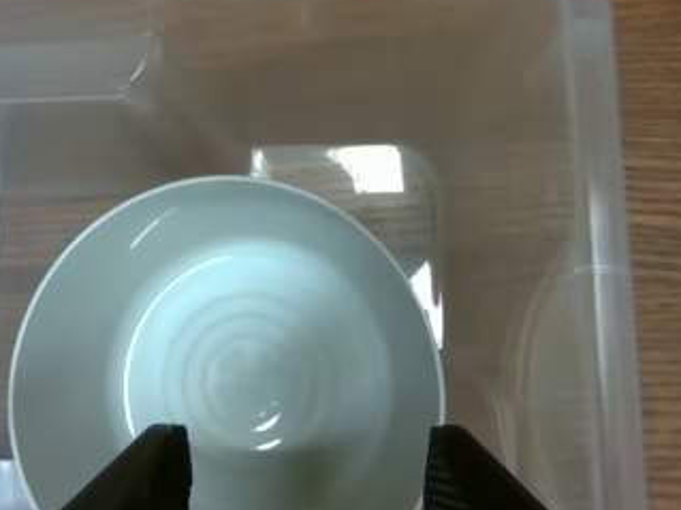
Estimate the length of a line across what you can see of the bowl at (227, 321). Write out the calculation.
Real size: about 11.8 cm
Edge pixels: (11, 387), (442, 387)
Apparent size = 442 - 11 = 431 px
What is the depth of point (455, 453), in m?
0.082
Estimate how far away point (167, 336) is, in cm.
22.4
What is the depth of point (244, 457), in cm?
22.0
